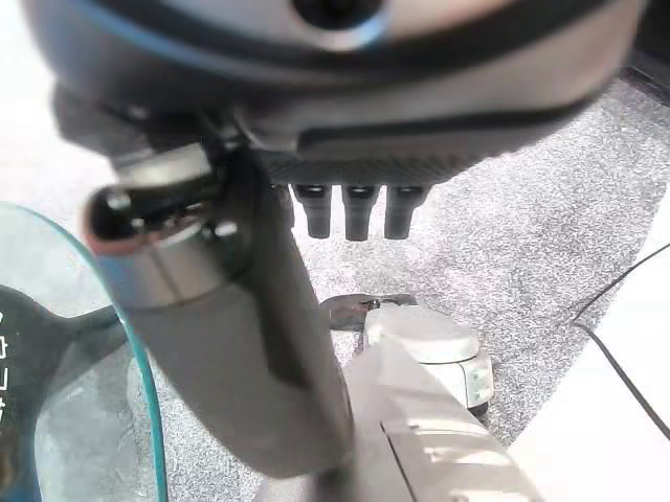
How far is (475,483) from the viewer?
86 millimetres

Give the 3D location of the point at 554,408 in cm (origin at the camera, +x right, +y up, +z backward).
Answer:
(39.9, -26.6, -56.8)

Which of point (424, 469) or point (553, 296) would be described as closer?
point (424, 469)

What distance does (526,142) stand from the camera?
6.7 centimetres

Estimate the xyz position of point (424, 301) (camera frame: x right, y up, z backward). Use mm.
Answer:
(177, -79, -609)

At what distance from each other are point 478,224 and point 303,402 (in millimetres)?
610

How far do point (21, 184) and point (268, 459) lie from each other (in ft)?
3.517

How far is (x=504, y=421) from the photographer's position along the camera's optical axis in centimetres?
57.7

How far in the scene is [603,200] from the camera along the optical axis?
579 mm

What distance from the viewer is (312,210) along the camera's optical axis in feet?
0.559

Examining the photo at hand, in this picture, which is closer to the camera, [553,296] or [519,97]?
[519,97]

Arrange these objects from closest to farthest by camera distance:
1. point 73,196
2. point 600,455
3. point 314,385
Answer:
point 314,385 → point 600,455 → point 73,196

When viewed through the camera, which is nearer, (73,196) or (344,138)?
(344,138)

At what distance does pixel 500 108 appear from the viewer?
0.056 metres

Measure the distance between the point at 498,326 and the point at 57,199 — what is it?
103.1cm

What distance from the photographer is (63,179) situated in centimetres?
77.5

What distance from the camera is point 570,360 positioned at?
57.0 centimetres

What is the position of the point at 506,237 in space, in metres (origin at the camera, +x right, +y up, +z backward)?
(0.328, 0.044, -0.598)

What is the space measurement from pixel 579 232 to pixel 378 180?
0.670 m

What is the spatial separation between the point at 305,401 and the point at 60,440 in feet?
2.953

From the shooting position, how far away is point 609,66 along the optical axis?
53 millimetres

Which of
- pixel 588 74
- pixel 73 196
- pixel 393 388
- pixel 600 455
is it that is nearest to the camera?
pixel 588 74

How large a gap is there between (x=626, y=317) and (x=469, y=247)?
0.297m
